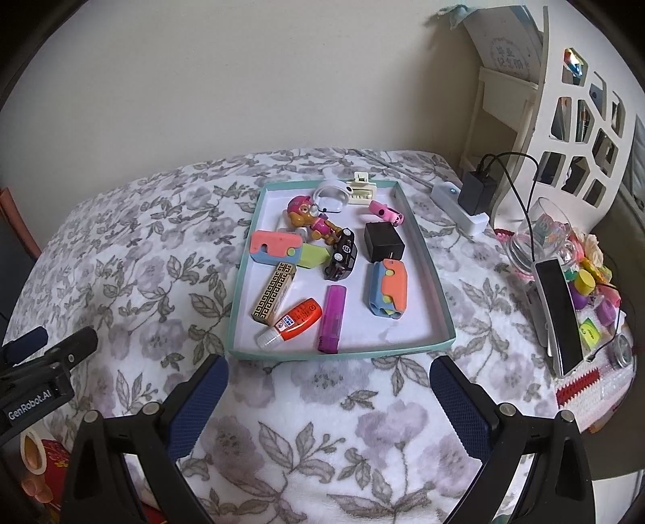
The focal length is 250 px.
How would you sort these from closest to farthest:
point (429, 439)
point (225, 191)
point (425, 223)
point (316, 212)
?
1. point (429, 439)
2. point (316, 212)
3. point (425, 223)
4. point (225, 191)

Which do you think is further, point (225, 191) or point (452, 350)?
point (225, 191)

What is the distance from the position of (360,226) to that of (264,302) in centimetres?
18.4

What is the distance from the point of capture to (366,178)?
0.367 m

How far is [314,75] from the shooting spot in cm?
41.1

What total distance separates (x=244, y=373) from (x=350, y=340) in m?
0.118

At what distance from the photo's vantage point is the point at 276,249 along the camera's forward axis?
0.303 metres

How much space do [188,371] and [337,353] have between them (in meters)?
0.168

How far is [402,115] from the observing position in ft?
1.588

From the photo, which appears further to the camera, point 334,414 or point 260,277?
point 260,277

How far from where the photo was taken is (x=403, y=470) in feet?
0.571

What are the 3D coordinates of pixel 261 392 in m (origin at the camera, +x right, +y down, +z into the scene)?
(-0.066, 0.108, 0.226)

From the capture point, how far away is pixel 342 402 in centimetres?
21.9

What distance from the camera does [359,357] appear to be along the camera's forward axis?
0.787ft

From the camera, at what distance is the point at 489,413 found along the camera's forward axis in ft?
0.199

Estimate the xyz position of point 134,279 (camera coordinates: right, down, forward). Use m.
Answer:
(-0.313, -0.008, 0.316)

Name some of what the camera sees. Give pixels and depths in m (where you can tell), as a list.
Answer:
- red-and-white bottle (294, 323): 0.248 m
- purple lighter (333, 319): 0.260 m
- teal-rimmed tray (427, 258): 0.293 m
- black toy car (343, 254): 0.286 m
- glass jar (540, 238)
- black charger (383, 242): 0.299 m

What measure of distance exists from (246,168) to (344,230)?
0.332 metres
